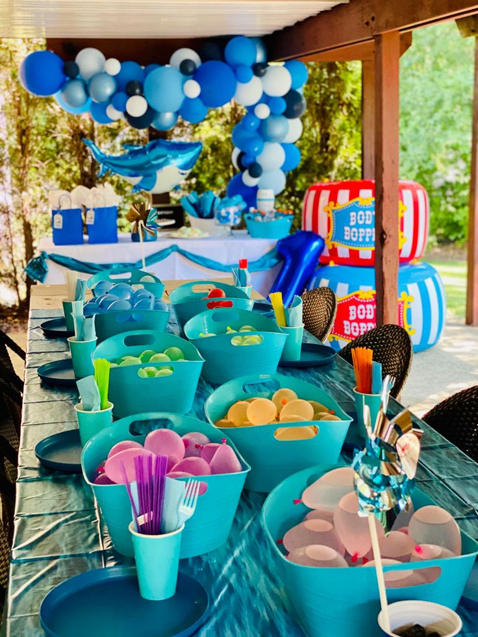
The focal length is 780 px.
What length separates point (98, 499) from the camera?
1.18m

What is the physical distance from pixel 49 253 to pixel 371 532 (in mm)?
4687

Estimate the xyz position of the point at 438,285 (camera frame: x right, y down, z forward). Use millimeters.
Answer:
(1405, -234, 5484)

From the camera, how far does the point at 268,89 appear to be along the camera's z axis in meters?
5.86

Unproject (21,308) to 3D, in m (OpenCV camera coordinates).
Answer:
(-2.11, -0.09, 7.51)

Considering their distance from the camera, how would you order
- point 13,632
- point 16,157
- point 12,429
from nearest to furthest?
point 13,632 < point 12,429 < point 16,157

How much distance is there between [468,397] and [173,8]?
363 centimetres

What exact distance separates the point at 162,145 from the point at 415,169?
24.1ft

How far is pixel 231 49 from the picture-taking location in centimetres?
574

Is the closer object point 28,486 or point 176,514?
point 176,514

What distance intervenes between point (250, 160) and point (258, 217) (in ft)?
1.93

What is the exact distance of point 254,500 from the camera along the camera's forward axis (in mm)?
1390

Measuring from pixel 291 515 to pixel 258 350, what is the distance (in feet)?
2.97

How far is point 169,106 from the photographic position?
18.5 feet

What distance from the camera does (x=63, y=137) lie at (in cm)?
737

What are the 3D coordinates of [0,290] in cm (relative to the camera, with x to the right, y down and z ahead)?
(-231, -27, 751)

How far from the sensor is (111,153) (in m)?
7.52

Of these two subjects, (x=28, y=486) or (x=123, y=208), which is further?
(x=123, y=208)

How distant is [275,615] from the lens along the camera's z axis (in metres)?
1.04

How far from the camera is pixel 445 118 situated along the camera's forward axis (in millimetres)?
12383

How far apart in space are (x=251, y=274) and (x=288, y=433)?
4.39 meters

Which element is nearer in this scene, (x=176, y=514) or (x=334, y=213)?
(x=176, y=514)

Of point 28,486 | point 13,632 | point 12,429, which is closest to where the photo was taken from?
point 13,632
